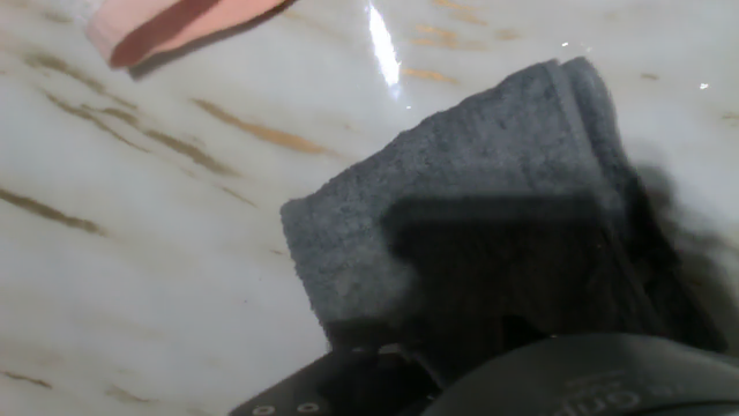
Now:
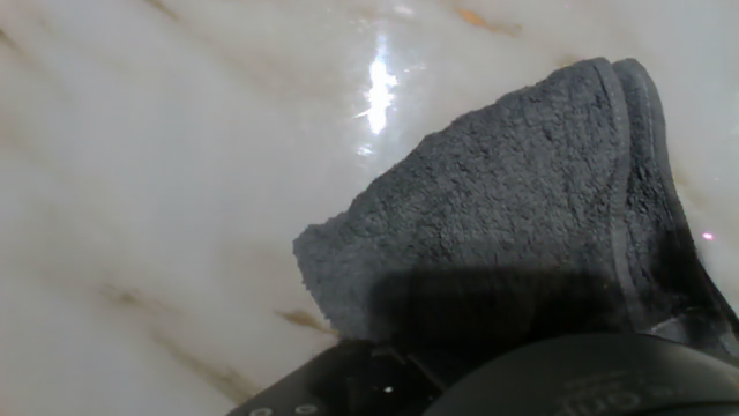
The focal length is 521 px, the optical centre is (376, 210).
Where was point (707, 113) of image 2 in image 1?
out of view
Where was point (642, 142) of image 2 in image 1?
moved
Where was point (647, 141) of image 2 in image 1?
moved
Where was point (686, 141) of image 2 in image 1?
out of view
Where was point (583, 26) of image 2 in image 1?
out of view
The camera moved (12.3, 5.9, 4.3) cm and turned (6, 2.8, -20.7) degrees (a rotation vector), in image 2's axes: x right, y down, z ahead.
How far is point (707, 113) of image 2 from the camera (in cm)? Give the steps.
In image 1: out of view, so can't triangulate
Depth ≈ 21.6 cm
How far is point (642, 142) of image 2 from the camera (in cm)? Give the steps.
In image 1: it moved, so can't triangulate
Depth ≈ 18.7 cm
